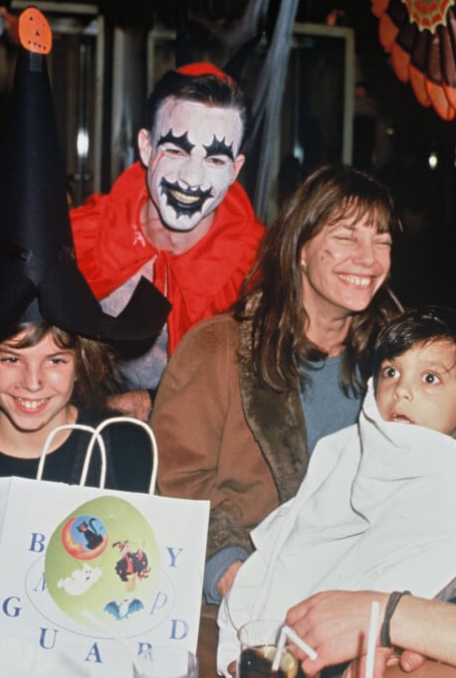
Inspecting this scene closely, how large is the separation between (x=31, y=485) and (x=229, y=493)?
390 millimetres

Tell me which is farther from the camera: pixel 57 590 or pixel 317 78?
pixel 317 78

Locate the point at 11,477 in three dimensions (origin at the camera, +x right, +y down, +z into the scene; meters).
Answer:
(-0.36, 0.23, 1.54)

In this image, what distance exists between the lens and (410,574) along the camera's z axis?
1.49 meters

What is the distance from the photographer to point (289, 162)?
181 cm

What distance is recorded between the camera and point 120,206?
184cm

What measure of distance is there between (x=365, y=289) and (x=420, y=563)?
19.8 inches

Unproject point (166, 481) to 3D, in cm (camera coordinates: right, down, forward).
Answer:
(-12, 27, 175)

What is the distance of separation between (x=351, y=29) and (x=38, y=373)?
901 mm

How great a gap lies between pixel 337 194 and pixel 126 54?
55cm

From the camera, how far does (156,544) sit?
1526 mm

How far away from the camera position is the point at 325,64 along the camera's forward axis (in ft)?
5.95

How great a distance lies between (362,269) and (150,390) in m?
0.48

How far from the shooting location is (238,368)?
1.73 metres

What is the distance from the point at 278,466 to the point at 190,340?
0.29 m

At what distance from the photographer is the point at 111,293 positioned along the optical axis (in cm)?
181

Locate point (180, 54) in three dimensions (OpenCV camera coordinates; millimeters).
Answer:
(-95, -562, 1821)

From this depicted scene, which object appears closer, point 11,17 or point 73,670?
point 73,670

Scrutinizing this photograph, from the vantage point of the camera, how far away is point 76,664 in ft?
4.89

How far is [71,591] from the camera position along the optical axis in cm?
153
